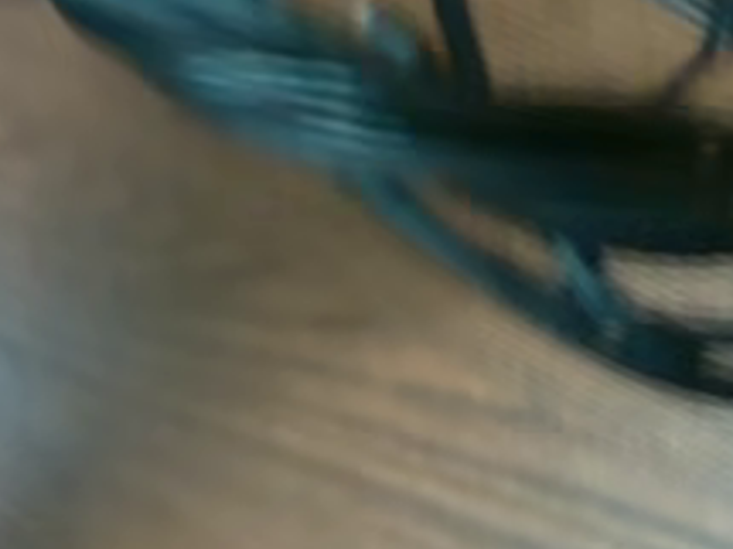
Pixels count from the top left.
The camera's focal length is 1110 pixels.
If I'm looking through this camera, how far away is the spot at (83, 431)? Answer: around 460 millimeters
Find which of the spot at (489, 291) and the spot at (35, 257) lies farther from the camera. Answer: the spot at (35, 257)
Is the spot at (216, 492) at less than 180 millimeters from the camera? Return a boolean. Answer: false
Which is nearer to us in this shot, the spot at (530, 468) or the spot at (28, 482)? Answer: the spot at (530, 468)
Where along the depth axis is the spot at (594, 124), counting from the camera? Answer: around 123 millimeters
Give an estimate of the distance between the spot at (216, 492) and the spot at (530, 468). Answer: around 129 millimeters
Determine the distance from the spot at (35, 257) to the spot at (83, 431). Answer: around 75 millimeters
